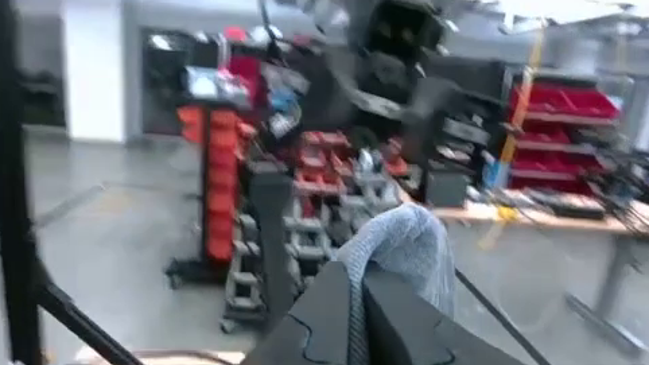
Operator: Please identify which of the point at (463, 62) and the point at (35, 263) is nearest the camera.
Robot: Closer: the point at (35, 263)
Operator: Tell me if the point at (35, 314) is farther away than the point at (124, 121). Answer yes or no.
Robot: no
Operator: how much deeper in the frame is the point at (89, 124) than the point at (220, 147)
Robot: It's 9.0 ft farther away.
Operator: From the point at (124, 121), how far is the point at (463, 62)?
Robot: approx 13.9 ft
